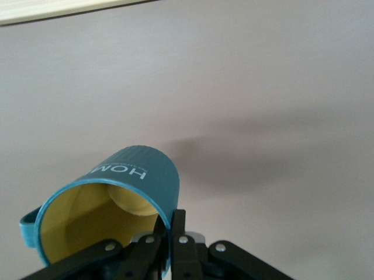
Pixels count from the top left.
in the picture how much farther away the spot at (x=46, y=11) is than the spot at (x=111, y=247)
193 millimeters
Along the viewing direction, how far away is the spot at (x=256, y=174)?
356 millimeters
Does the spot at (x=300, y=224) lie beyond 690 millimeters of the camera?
Nope
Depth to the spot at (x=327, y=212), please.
370 millimeters
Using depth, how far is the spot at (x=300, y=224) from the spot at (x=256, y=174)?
122 millimeters
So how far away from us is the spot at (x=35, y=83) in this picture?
332 millimeters
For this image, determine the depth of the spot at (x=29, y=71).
328 millimeters
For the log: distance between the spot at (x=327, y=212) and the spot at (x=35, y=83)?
500 millimeters
